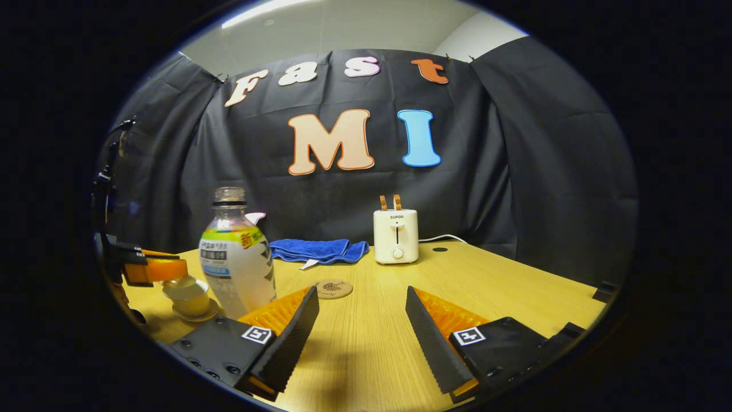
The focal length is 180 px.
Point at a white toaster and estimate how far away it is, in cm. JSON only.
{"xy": [396, 235], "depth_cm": 49.5}
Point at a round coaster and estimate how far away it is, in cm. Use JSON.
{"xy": [333, 288], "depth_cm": 35.1}
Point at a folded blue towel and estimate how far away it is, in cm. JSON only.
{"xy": [317, 250], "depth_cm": 59.4}
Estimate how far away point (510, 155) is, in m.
0.67
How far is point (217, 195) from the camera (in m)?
0.11
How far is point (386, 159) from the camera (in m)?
0.74
